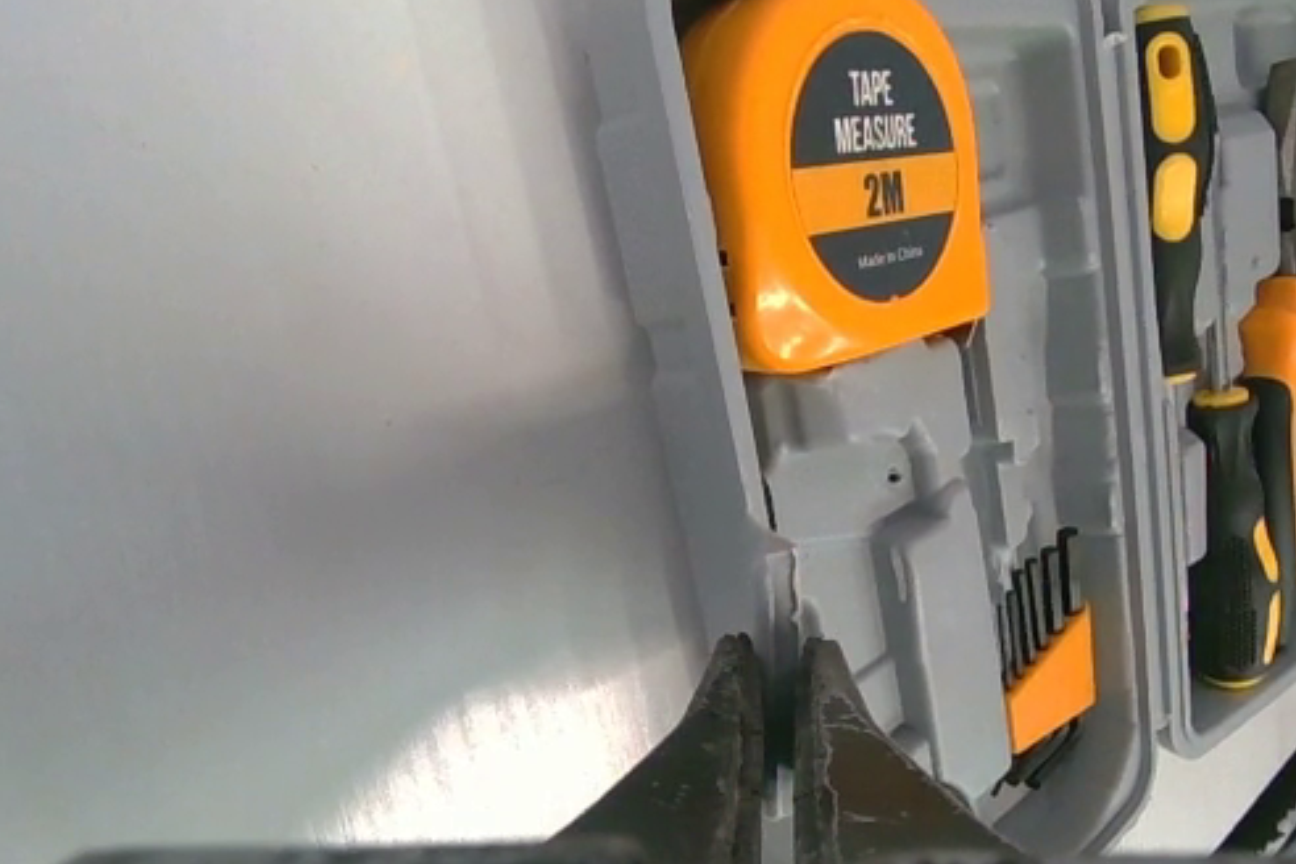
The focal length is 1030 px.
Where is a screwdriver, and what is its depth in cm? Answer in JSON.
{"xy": [1178, 114], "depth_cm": 22.9}
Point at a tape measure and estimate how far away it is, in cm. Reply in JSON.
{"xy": [828, 88], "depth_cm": 15.0}
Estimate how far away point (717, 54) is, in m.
0.143
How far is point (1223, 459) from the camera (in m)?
0.274
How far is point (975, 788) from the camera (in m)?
0.214
